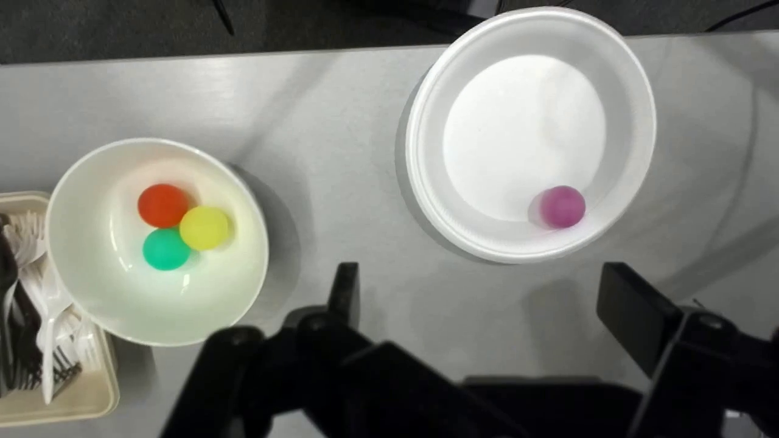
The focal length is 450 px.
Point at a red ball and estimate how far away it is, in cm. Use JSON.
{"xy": [163, 205], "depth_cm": 39.4}
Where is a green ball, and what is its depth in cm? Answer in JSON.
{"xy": [166, 249], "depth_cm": 40.0}
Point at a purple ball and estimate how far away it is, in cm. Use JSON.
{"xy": [562, 206], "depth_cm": 41.7}
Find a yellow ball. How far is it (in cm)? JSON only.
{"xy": [205, 228], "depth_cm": 40.0}
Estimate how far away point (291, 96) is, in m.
0.41
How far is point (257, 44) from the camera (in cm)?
113.1
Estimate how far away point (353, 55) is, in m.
0.41
